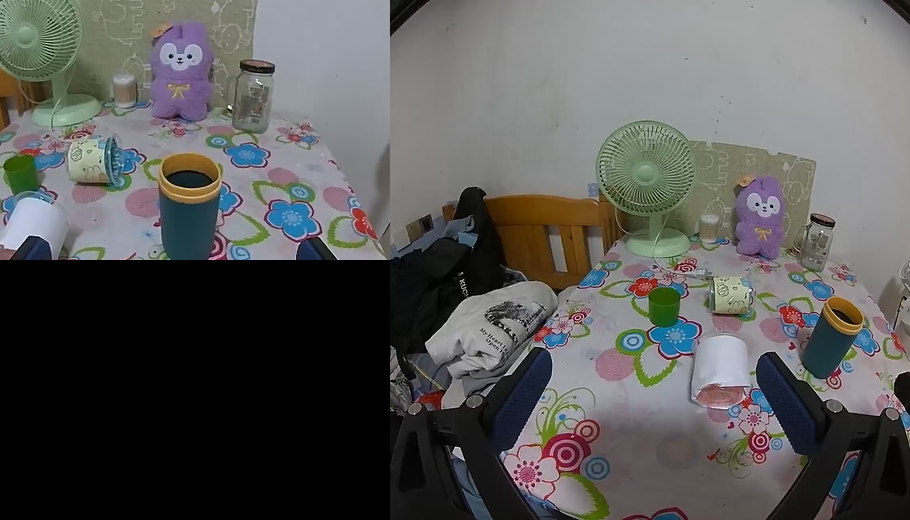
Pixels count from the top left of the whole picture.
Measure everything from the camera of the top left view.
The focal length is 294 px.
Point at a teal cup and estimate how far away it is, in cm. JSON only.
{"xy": [189, 212], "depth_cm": 25.7}
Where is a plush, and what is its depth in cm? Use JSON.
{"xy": [182, 70], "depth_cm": 60.3}
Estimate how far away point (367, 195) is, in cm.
79.3
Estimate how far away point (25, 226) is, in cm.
26.0
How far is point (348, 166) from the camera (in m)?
0.758
